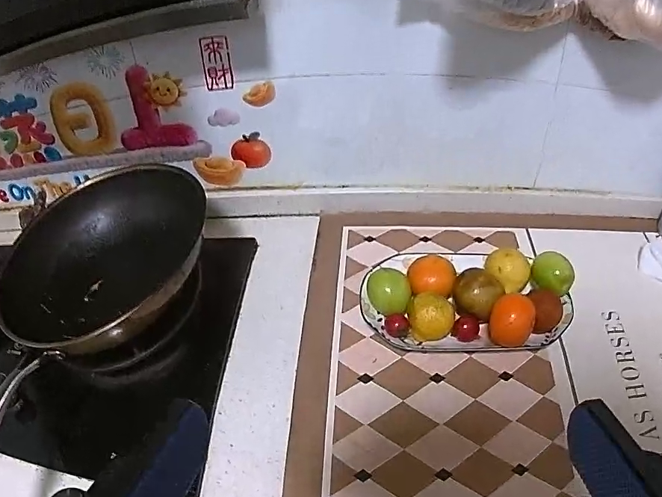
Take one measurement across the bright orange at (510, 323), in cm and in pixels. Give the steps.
Physical size ~ 6.1 cm
Endpoints: (505, 346), (518, 294)
Size in the image = sqrt((518 - 505)**2 + (346 - 294)**2) = 54 px
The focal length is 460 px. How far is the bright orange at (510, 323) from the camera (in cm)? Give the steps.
Depth = focal length * physical size / size in the image = 460 * 6.1 / 54 = 52.0 cm
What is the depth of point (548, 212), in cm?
73.5
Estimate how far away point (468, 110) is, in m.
0.616
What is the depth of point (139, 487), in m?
0.075
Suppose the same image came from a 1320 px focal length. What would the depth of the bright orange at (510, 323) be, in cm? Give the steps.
Depth = focal length * physical size / size in the image = 1320 * 6.1 / 54 = 149.1 cm
